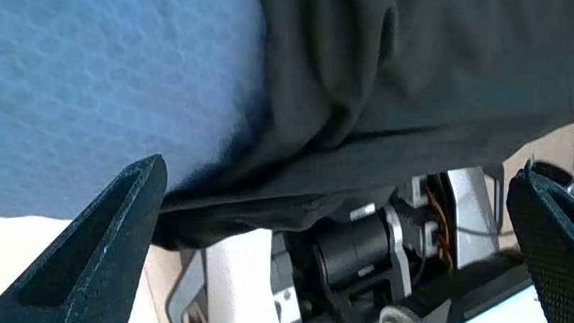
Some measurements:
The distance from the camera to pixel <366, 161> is 23.2 centimetres.
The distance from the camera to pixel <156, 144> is 20.3 centimetres.
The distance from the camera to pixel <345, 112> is 21.1 centimetres.
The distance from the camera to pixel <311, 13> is 18.9 centimetres.
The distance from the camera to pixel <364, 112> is 21.8 centimetres.
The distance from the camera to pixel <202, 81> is 19.6 centimetres.
